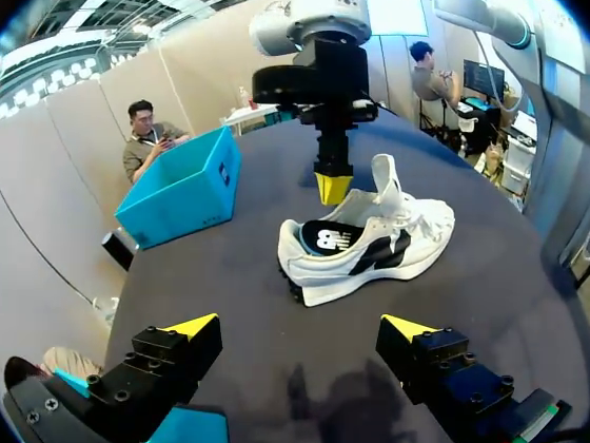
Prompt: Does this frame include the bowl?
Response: Nope.

